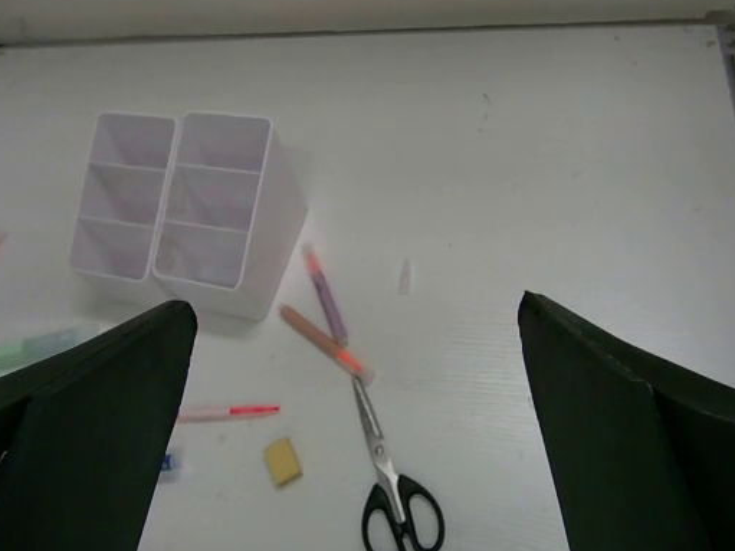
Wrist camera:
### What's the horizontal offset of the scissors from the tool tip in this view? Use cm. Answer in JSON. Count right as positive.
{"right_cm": 1.7}

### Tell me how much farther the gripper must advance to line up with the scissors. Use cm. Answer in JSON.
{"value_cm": 4.7}

